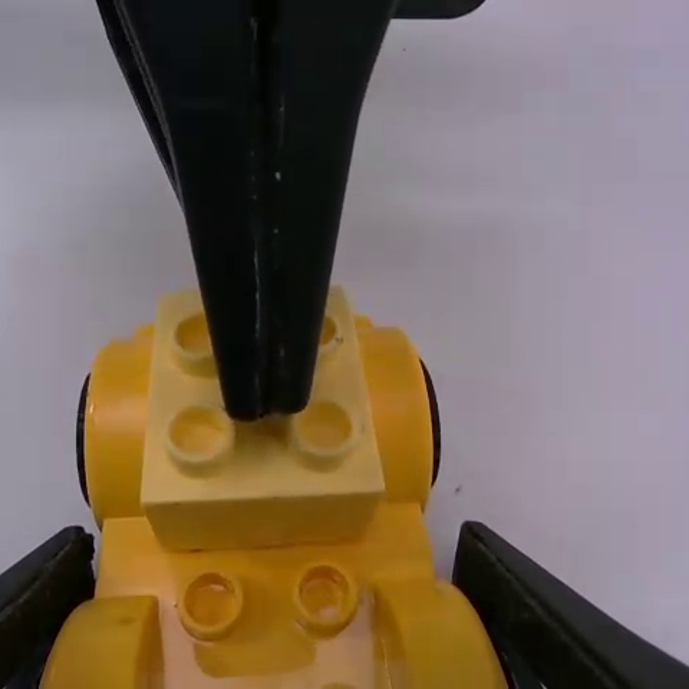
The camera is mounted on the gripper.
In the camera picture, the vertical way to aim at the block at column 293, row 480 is up.
